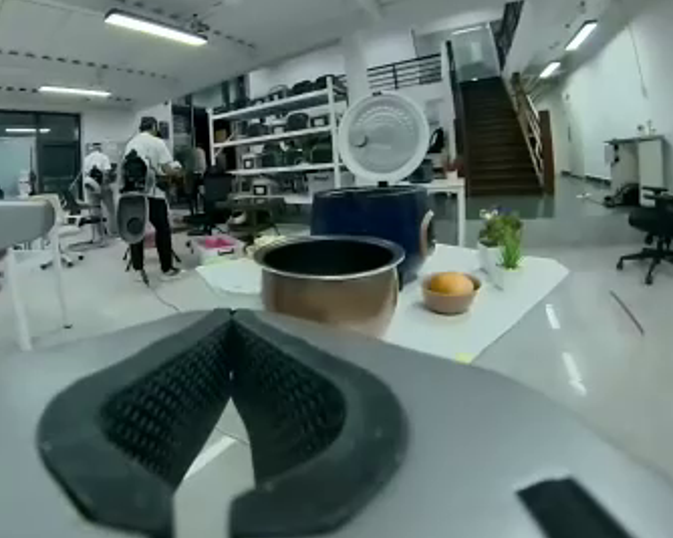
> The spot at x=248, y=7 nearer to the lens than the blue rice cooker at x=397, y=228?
No.
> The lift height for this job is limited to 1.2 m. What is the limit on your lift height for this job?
My lift height is limited to 1.2 m.
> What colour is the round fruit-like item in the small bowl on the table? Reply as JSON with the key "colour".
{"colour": "orange"}
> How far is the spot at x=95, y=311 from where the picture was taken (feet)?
About 6.5 feet.
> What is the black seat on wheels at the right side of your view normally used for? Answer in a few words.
Sitting on
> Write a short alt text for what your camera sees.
A robot gripper faces a white table with a cooking pot, a small bowl and potted plants in a large workshop-like room.
